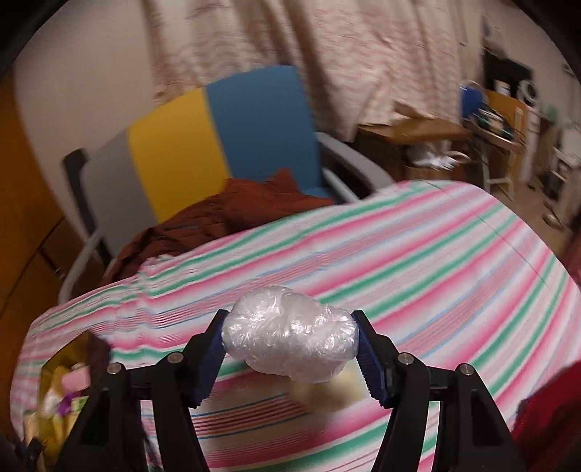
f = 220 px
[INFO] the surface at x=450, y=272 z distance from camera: 10.5 inches
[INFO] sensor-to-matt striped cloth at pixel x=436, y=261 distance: 11.3 inches
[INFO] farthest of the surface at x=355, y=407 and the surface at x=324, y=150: The surface at x=324, y=150
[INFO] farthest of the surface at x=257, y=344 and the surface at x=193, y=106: The surface at x=193, y=106
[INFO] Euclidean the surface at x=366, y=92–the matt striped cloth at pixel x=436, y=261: 31.1 inches
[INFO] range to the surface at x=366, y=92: 27.2 inches
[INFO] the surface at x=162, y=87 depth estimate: 27.9 inches
